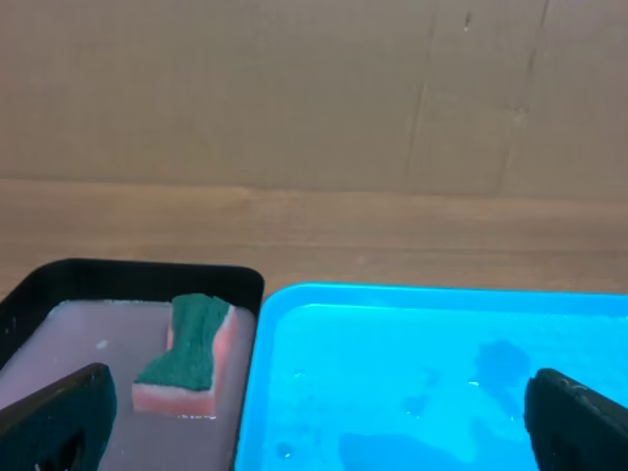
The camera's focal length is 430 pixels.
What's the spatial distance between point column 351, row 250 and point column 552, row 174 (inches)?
14.1
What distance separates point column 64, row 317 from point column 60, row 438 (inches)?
12.5
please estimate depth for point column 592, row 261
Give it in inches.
18.9
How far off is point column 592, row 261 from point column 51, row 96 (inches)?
27.4
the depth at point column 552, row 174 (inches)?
24.2
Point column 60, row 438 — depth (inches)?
3.0
